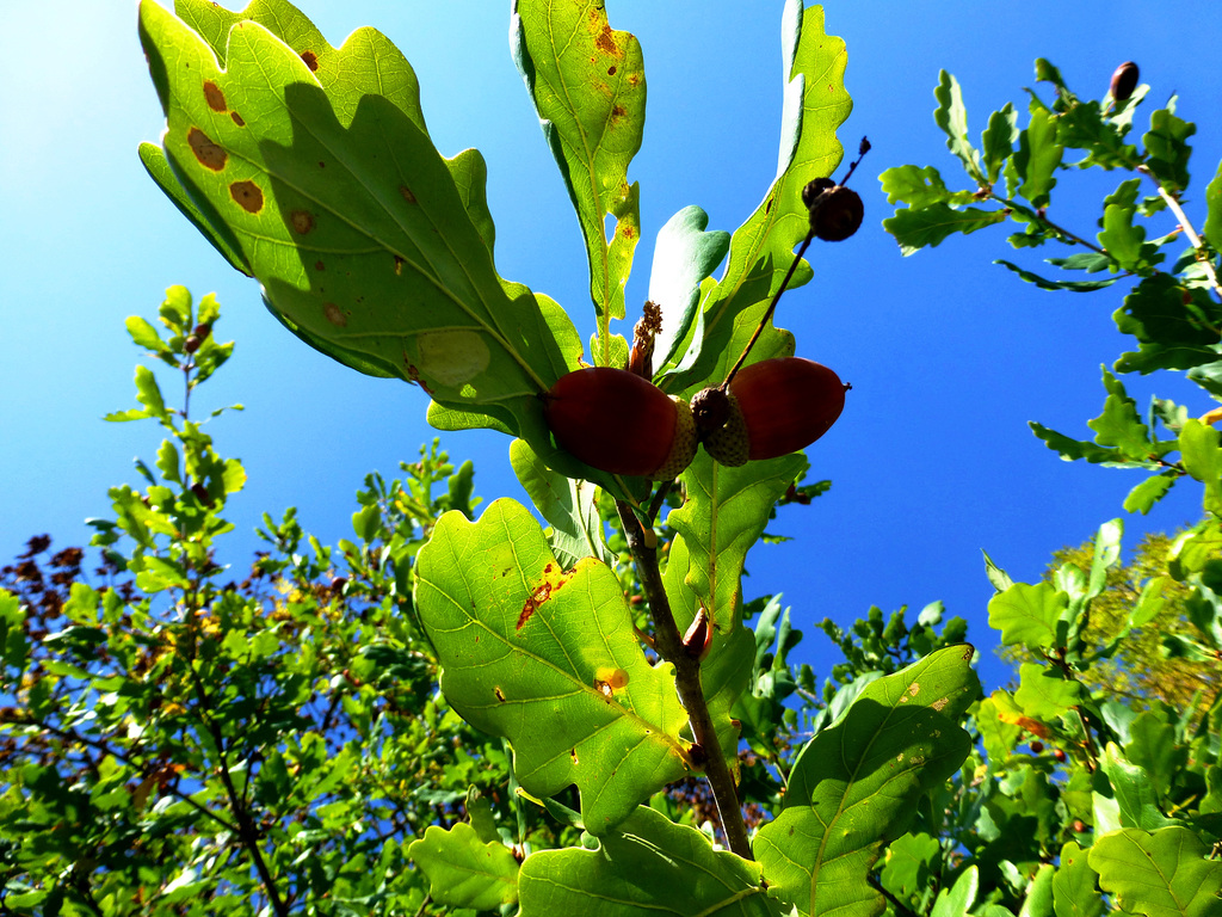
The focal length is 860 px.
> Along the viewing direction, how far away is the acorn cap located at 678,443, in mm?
154
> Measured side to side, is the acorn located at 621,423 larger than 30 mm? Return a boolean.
False
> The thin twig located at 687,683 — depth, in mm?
170
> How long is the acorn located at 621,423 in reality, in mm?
26
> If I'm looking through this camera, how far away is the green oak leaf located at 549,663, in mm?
150
